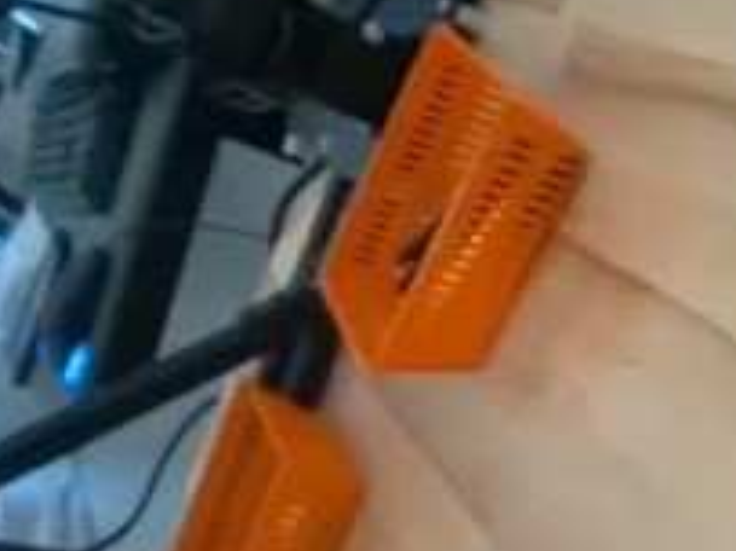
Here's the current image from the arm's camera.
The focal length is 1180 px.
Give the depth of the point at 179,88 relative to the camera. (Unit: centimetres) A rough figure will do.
110 centimetres
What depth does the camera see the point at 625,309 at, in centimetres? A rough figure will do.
49 centimetres
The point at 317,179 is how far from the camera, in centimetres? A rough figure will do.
84 centimetres
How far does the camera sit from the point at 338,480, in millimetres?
661 millimetres
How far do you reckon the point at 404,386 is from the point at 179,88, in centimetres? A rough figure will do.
52 centimetres
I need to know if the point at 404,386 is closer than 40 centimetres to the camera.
No
